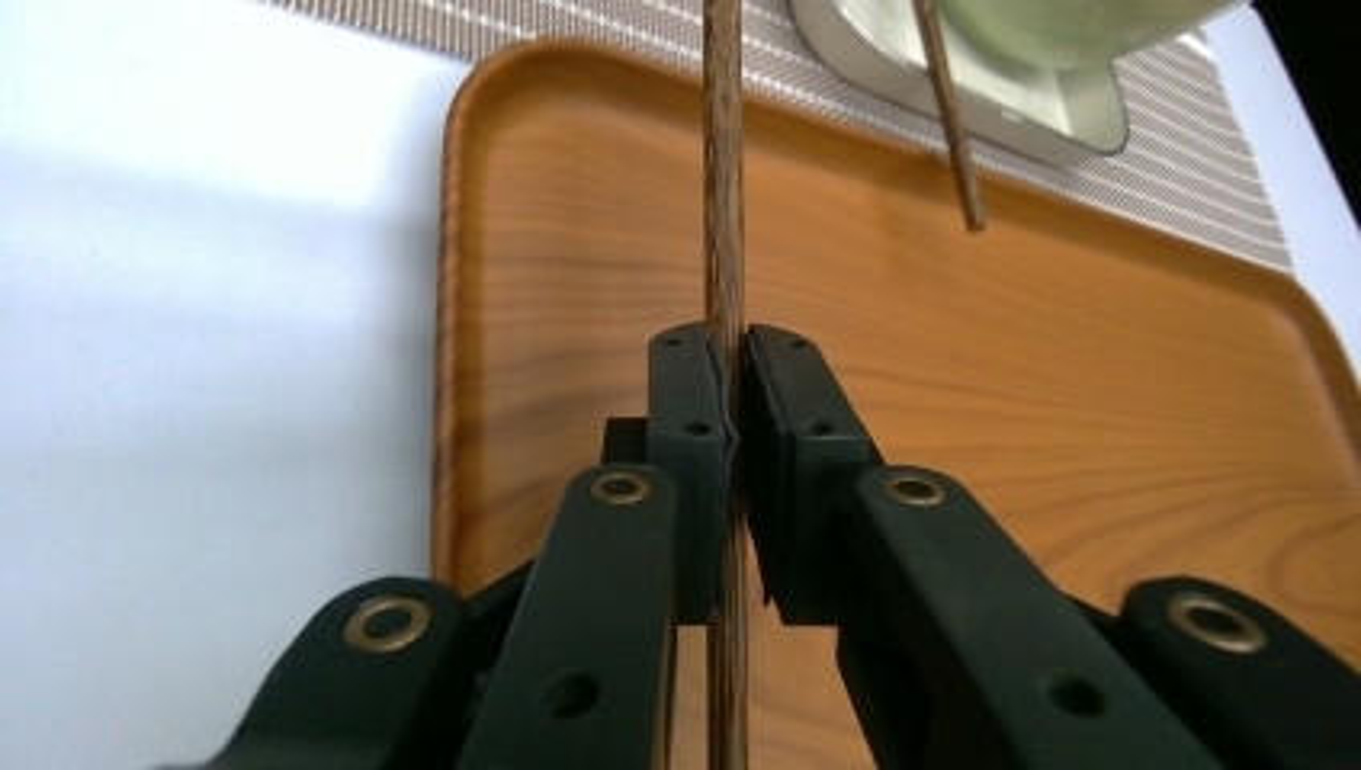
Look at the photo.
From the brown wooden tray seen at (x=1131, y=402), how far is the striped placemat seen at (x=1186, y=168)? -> 16.6 cm.
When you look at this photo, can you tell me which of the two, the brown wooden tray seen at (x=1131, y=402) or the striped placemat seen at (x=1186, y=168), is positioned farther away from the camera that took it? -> The striped placemat.
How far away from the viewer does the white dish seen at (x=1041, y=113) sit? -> 25.8 cm.
